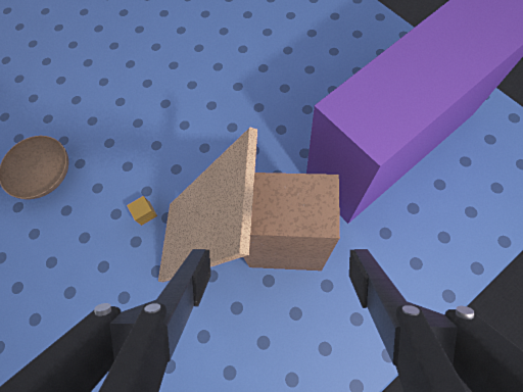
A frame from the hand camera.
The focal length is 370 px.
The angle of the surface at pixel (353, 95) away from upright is 90°.
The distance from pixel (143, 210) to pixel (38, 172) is 6.4 inches.
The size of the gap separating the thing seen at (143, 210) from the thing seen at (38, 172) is 3.7 inches.
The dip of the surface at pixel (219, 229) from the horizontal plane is 58°.
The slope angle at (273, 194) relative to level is 0°.
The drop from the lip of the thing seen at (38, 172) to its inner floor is 0.7 inches.
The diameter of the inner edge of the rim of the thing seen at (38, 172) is 3.2 inches.
